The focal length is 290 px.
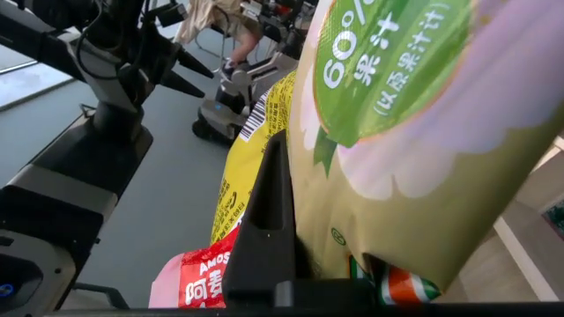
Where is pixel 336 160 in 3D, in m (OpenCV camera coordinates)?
(0.013, 0.001, 0.066)

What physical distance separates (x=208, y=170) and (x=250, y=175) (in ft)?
5.474

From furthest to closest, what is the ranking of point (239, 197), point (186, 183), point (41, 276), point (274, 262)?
point (186, 183)
point (41, 276)
point (239, 197)
point (274, 262)

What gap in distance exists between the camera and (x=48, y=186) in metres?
0.574

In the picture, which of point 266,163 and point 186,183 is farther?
point 186,183

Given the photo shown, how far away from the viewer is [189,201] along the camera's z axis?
1.498 metres

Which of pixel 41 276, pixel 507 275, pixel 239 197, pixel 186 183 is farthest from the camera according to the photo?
pixel 186 183

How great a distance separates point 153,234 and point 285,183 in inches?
54.03

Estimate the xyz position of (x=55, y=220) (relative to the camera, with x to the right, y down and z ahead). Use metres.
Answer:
(-0.442, 0.125, 0.552)

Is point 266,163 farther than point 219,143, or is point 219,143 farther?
point 219,143

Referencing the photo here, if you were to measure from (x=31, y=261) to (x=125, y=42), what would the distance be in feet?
1.466

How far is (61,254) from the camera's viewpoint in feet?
1.722

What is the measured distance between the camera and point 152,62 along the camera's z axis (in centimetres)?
61.2

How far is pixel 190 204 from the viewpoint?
4.858 feet

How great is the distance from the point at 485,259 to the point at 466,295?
0.109 metres

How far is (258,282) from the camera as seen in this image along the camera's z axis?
0.209 ft

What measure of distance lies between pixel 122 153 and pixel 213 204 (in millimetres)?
857

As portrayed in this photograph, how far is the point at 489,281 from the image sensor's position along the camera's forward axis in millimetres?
701

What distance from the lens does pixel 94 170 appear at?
65.0cm

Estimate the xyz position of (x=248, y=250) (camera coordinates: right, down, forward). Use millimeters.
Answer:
(-8, 23, 69)

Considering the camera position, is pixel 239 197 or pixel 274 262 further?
pixel 239 197

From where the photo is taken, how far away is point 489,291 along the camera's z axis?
687 millimetres

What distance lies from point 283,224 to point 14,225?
0.676 metres
